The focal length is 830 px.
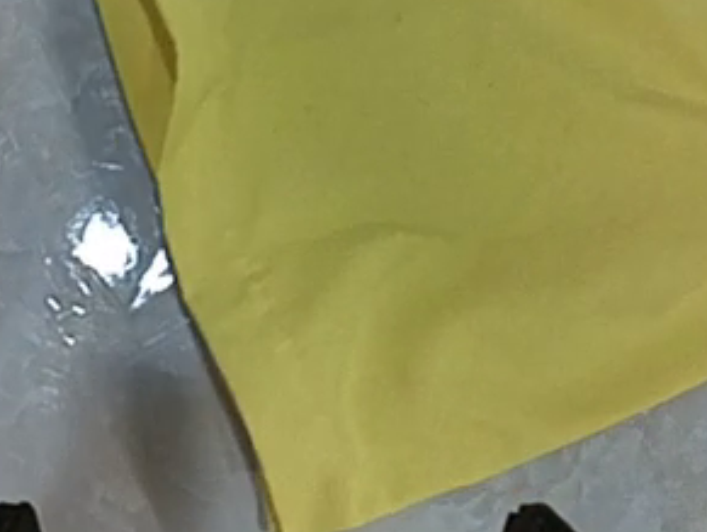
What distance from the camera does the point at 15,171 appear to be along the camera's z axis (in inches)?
8.79

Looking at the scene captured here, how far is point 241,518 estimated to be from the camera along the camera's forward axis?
0.234 meters

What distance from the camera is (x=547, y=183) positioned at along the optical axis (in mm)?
257

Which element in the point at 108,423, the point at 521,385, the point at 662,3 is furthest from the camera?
the point at 662,3

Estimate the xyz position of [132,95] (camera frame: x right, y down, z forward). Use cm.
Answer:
(-6.4, -4.9, 22.9)

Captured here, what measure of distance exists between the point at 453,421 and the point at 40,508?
0.398 ft

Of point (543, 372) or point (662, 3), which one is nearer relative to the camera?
point (543, 372)

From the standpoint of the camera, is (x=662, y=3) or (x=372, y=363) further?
(x=662, y=3)

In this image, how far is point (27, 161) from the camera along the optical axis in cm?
22.5

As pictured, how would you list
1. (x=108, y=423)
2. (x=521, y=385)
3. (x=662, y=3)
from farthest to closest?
(x=662, y=3) > (x=521, y=385) > (x=108, y=423)

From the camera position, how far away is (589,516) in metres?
0.265

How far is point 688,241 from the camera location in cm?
26.7

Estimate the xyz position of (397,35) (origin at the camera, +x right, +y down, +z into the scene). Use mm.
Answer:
(14, -71, 249)

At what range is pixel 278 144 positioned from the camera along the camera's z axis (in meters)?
0.238

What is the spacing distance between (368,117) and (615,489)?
15.1 cm

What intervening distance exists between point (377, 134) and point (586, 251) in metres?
0.077

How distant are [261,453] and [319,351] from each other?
0.109 feet

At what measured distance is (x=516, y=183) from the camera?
0.836 ft

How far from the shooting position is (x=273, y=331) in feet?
0.761

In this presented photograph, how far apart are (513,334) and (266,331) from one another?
7.4cm

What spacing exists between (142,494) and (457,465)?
92 mm

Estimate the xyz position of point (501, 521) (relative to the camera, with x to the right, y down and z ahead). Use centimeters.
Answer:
(4.8, 8.2, 25.6)

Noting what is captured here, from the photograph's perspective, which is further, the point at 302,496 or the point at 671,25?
the point at 671,25
